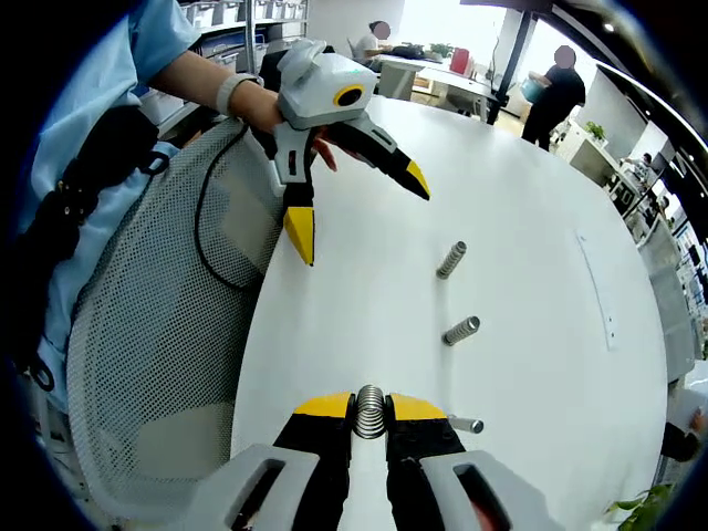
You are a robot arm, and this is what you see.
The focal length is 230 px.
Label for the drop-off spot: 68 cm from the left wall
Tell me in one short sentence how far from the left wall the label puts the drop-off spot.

The label puts the drop-off spot 68 cm from the left wall.

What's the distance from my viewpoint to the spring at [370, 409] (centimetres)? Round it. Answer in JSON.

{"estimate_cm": 10}

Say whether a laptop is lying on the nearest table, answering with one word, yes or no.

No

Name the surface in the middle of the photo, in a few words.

A white tabletop

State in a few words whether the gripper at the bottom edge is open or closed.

Nearly closed, holding something

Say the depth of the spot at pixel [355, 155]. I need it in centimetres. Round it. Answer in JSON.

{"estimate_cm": 24}

